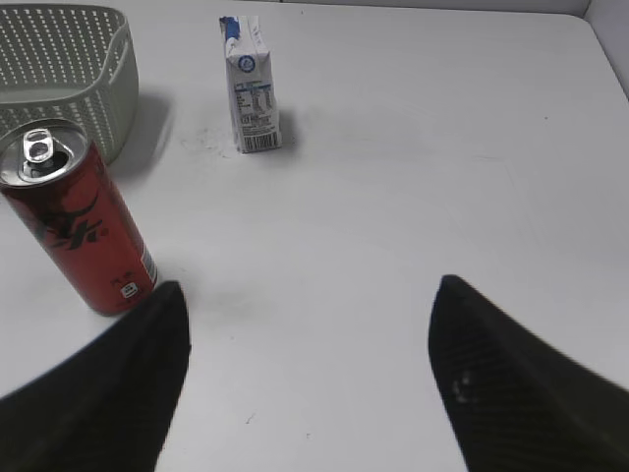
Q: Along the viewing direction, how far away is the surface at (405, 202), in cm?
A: 42.7 centimeters
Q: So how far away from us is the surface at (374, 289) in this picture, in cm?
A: 37.2 centimeters
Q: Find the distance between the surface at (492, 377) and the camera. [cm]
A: 8.8 centimeters
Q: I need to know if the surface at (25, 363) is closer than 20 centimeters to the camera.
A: no
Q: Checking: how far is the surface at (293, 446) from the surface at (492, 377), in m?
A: 0.246 meters
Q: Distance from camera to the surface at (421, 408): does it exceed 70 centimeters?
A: no
